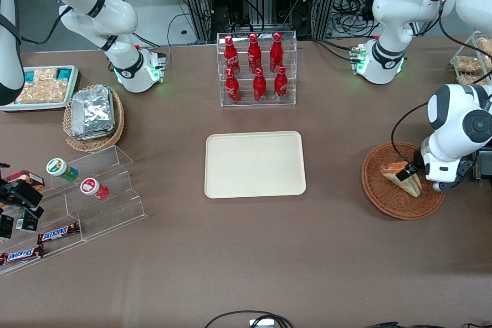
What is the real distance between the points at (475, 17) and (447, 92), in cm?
15.4
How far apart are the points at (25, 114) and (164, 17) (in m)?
1.48
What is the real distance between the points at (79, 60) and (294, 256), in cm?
129.4
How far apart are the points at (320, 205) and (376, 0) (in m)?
0.70
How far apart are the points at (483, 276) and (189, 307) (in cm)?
95.1
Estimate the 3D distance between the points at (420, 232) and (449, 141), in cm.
47.7
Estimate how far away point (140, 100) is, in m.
1.29
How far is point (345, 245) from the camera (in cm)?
102.0
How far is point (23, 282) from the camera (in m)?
1.02
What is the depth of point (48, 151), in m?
1.21
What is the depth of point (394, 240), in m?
1.02
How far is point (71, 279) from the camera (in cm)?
101.3
